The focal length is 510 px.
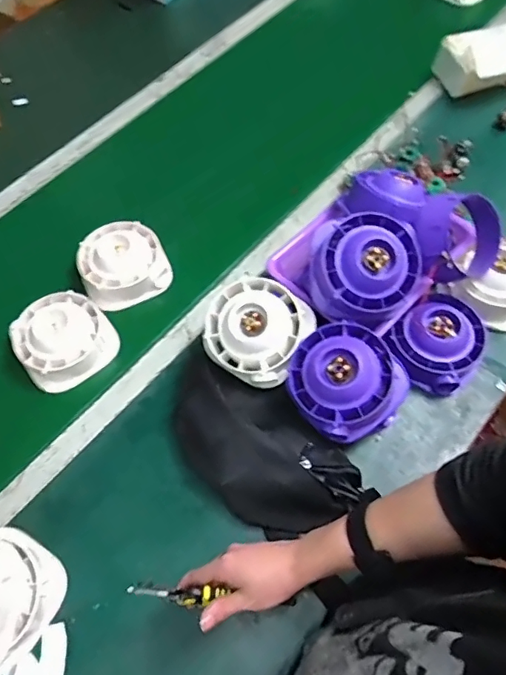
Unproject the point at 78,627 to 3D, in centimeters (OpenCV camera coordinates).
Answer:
(-20.3, 33.8, 60.0)

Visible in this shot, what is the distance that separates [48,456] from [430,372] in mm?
532

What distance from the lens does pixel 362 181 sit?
2.475 ft

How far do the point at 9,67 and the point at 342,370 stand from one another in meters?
0.983

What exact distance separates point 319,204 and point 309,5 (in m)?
0.462

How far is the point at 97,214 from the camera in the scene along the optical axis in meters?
1.164

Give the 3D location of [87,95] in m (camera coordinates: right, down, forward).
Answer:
(-0.371, -0.544, 1.126)

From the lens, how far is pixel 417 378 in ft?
2.375

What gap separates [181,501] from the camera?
26.45 inches

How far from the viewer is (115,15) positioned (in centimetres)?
109.0

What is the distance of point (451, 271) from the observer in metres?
0.681

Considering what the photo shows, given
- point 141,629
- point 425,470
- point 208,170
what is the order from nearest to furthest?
point 141,629
point 425,470
point 208,170

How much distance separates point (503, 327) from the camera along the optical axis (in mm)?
753

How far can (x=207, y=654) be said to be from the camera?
587 millimetres

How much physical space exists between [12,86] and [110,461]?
2.881 feet

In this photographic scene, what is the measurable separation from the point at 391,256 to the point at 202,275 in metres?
0.622

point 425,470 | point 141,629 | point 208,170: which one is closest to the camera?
point 141,629

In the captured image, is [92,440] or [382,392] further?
[92,440]

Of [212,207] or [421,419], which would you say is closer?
[421,419]

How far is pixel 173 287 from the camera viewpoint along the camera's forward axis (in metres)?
1.199

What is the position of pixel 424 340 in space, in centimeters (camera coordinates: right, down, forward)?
(23.2, 0.3, 70.7)

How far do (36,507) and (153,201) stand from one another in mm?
734

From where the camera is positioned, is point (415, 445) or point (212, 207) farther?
point (212, 207)
